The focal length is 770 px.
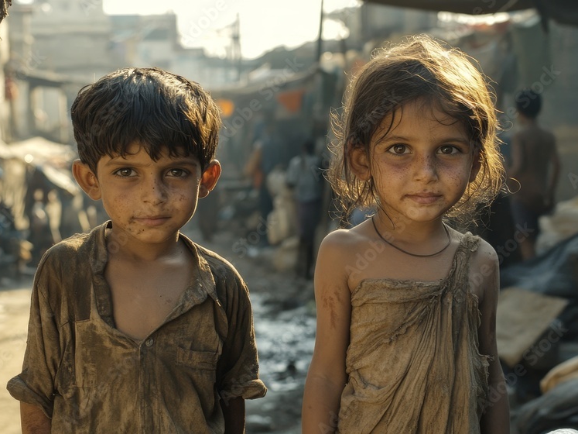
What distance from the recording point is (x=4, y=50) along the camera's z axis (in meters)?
21.2

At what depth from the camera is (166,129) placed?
1.80m

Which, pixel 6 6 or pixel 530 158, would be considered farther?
pixel 530 158

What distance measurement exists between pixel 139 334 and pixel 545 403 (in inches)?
115

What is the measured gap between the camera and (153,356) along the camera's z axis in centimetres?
181

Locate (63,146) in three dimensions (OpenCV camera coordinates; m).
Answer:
(-7.51, -2.34, 25.76)

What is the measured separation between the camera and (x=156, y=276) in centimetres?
193

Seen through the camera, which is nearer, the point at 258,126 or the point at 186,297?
the point at 186,297

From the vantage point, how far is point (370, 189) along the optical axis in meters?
2.06

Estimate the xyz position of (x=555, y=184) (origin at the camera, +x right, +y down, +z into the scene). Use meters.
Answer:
(2.34, -0.28, 6.72)

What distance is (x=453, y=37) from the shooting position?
11738 millimetres

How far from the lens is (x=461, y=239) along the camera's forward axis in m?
2.04

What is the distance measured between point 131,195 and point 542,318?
13.8ft

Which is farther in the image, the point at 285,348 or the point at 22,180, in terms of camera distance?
the point at 22,180

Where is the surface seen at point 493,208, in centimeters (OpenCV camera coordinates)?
(175, -8, 656)

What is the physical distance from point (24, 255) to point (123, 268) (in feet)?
35.7

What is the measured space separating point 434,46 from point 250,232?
13637 mm

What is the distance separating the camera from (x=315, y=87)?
41.9 ft

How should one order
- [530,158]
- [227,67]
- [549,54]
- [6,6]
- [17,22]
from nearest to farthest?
[6,6] < [530,158] < [549,54] < [17,22] < [227,67]

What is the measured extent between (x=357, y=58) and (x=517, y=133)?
21.2ft

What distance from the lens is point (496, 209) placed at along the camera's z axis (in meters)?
6.46

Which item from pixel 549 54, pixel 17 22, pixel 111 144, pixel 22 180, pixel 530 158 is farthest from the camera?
pixel 17 22

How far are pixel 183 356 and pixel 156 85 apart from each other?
2.15 ft
